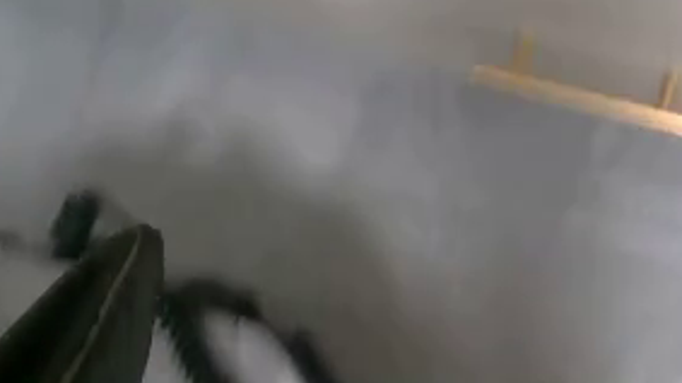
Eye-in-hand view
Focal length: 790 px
What is the distance between the camera and point (198, 44), in centimeters? Tell me briefly.
Answer:
From the lens, point (198, 44) is about 75.2 cm away.
What is the distance between the camera and point (473, 8), in centimeters? Tell me briefly.
Answer:
From the lens, point (473, 8) is about 43.6 cm away.
What is the distance between the camera and point (475, 22), in centimeters? Tell me briefly.
Answer:
From the lens, point (475, 22) is about 45.9 cm away.
What is the distance between the camera and point (247, 232), in centimeters? Tell me briefly.
Answer:
From the lens, point (247, 232) is about 74.0 cm away.
What is the distance between the camera and point (283, 242), in centimeters? Tell me briefly.
Answer:
From the lens, point (283, 242) is about 72.9 cm away.
What is the distance between the camera and point (680, 328), in centimeters? Tell me briefly.
Answer:
From the lens, point (680, 328) is about 62.3 cm away.
From the camera, how far is point (116, 71), in centimeters? Tell me briefly.
Answer:
From the viewpoint of this photo, point (116, 71) is 77.8 cm away.
For the log: distance between point (247, 232) and point (283, 242), in centimeters? Tell me briefly.
Answer:
The distance of point (247, 232) from point (283, 242) is about 3.6 cm.
